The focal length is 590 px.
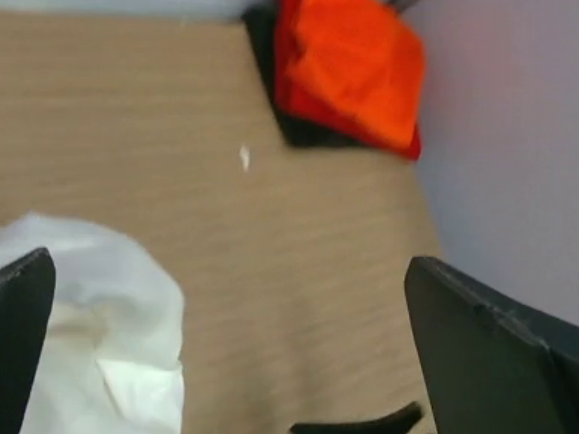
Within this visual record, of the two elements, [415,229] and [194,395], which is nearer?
[194,395]

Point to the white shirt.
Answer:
(98, 337)

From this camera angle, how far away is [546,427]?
8.7cm

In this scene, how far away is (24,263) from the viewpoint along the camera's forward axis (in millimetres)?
128

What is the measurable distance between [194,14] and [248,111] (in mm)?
147

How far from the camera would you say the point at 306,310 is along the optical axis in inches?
28.08

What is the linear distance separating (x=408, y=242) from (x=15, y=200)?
530 mm

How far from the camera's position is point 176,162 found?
0.663 metres

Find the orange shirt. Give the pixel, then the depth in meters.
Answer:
(352, 56), 0.784 meters

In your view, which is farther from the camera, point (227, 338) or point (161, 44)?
point (161, 44)

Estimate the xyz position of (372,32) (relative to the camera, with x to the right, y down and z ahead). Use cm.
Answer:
(11.3, -25.6, 81.3)

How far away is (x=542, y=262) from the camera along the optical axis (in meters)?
0.810

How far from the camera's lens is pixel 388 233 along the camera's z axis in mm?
835

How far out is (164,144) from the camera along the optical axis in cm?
66.0

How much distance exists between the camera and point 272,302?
0.688 meters

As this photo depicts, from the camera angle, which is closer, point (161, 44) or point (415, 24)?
point (161, 44)

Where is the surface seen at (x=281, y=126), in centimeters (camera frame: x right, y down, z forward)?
(-1.1, -11.9, 77.3)

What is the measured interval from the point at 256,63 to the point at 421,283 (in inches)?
26.77

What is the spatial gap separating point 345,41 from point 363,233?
25.8 cm
